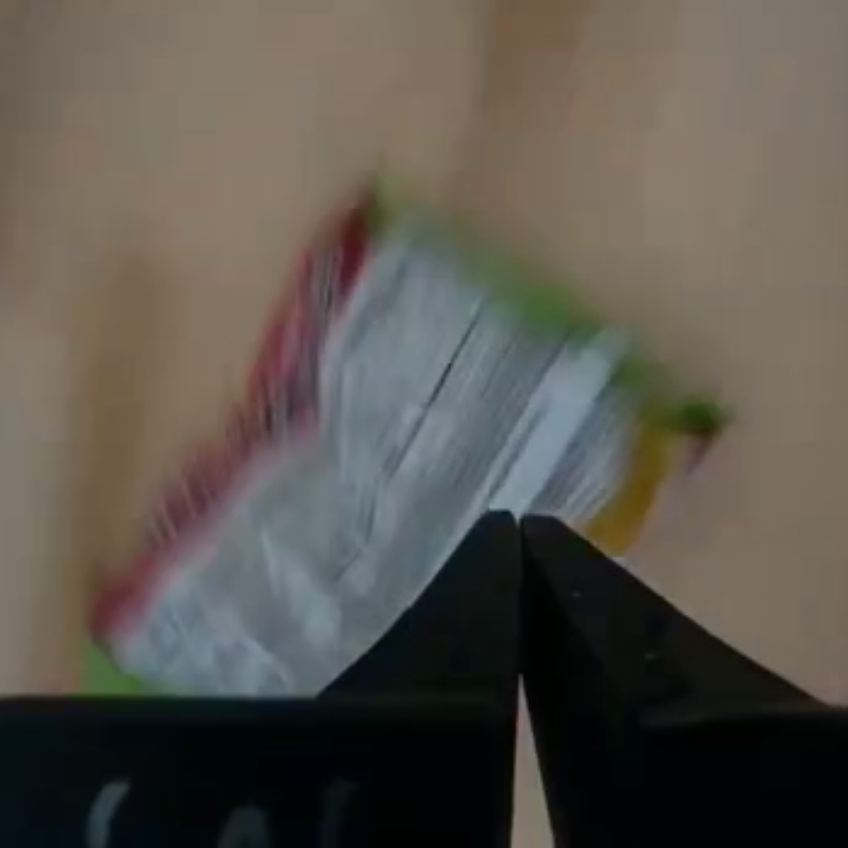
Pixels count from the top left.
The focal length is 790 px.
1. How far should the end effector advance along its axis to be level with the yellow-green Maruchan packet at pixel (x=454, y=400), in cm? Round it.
9 centimetres.
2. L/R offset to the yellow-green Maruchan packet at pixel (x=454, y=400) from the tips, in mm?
Left by 11 millimetres.
